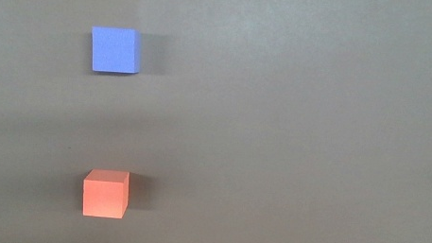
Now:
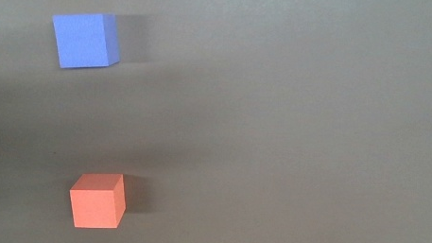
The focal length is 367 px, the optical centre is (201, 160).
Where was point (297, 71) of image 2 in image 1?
[288, 94]
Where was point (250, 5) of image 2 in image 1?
[253, 37]
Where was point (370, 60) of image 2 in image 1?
[347, 90]
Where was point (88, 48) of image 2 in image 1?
[119, 57]
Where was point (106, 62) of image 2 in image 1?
[132, 70]
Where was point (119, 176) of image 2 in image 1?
[126, 173]
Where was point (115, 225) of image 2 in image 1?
[120, 216]
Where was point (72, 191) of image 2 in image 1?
[85, 181]
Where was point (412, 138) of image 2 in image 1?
[379, 159]
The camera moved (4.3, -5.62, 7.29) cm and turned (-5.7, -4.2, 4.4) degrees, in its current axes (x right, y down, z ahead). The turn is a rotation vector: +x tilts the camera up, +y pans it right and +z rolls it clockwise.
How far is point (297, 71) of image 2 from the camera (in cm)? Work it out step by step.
In image 1: (288, 94)
Lens distortion: small
With the camera's turn undone = (288, 94) rotated by (5.7, 4.2, -4.4) degrees = (312, 46)
Parallax in y = 46 - 71 = -25 px
Pixels from centre = 46 - 160 = -114 px
Depth = (focal length * move down - pixels from centre * move ahead) / parallax = (367 * (-5.62) - (-114) * 7.29) / (-25) = (-2062.54 - (-831.06)) / (-25) = -1231.48 / (-25) = 49.3 cm
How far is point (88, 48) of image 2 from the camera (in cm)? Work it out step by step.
In image 1: (119, 57)
Lens distortion: small
With the camera's turn undone = (119, 57) rotated by (5.7, 4.2, -4.4) degrees = (135, 24)
Parallax in x = 135 - 88 = 47 px
Pixels from centre = 135 - 201 = -66 px
Depth = (focal length * move right - pixels from centre * move ahead) / parallax = (367 * 4.3 - (-66) * 7.29) / 47 = (1578.1 - (-481.14)) / 47 = 2059.24 / 47 = 43.8 cm
